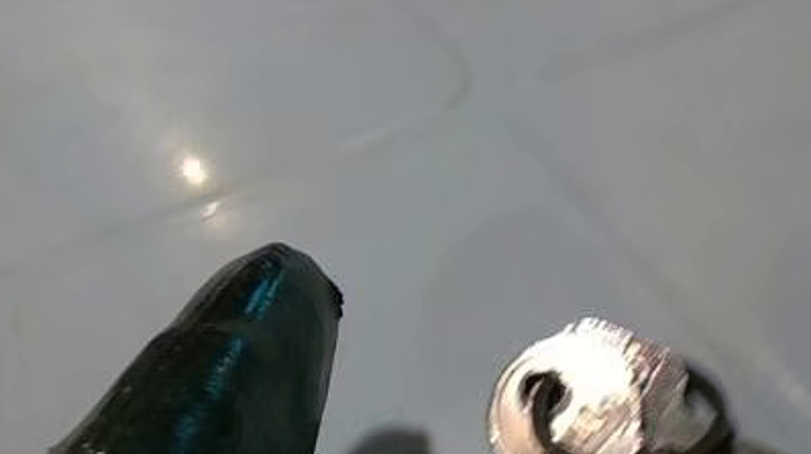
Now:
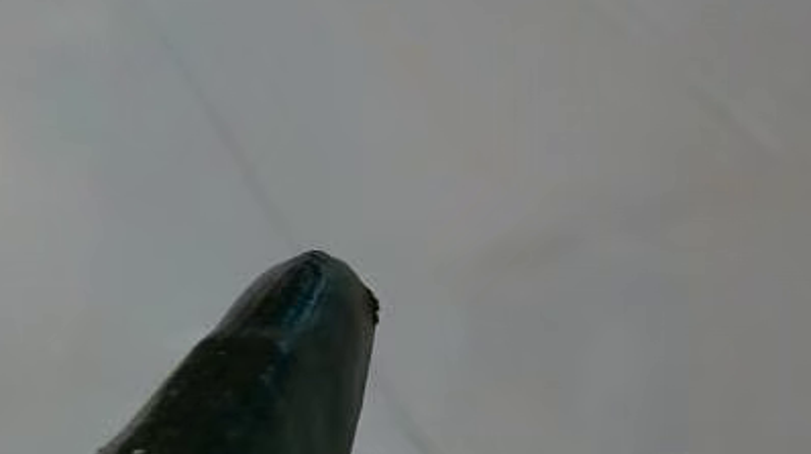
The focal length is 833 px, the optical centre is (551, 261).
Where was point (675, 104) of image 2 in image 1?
out of view
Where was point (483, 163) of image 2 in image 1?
out of view
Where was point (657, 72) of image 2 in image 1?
out of view
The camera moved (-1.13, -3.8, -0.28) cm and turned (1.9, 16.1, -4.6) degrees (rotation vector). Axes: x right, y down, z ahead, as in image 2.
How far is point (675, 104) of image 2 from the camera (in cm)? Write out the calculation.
In image 1: out of view, so can't triangulate
Depth by eye ≈ 21.9 cm
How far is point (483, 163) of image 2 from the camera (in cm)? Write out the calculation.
In image 1: out of view, so can't triangulate
Depth by eye ≈ 19.4 cm
